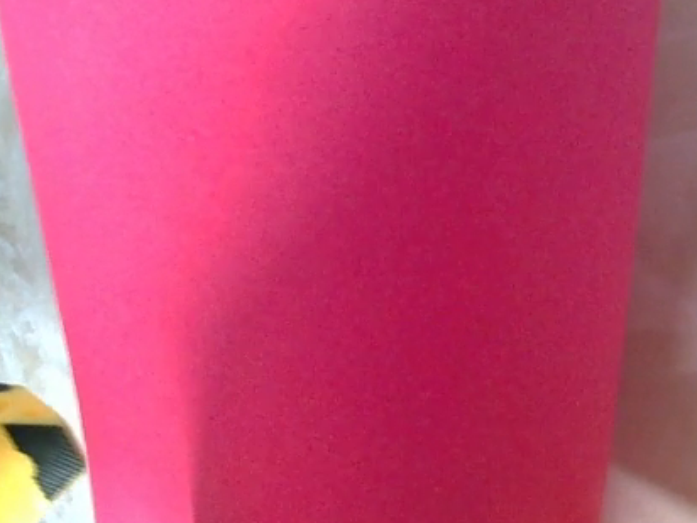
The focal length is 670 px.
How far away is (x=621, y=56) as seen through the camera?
0.068 metres

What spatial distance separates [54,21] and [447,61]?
4.5cm

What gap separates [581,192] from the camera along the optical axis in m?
0.070

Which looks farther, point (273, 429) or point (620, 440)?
point (620, 440)

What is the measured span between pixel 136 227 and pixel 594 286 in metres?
0.053

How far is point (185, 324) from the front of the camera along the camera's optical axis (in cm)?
7.9

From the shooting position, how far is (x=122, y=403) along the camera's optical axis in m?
0.090

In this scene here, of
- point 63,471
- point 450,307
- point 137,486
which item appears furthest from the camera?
point 63,471

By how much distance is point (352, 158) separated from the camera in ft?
0.225

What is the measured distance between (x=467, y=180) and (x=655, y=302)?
0.153 feet

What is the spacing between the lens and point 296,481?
78mm

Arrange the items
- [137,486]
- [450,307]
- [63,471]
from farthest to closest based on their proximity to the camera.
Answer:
[63,471]
[137,486]
[450,307]

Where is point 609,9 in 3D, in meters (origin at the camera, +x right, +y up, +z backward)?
(0.026, 0.025, -0.066)

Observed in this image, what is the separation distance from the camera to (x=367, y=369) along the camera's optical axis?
73 millimetres

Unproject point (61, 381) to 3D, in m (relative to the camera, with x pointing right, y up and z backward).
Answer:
(-0.131, -0.055, -0.310)

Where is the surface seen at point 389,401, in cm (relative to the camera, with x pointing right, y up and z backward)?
(0.5, -1.6, -7.4)

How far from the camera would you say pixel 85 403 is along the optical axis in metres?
0.098

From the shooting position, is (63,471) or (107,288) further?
(63,471)

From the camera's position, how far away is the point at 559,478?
78 mm

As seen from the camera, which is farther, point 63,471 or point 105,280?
point 63,471

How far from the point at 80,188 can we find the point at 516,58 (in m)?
0.053

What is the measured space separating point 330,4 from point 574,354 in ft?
0.149
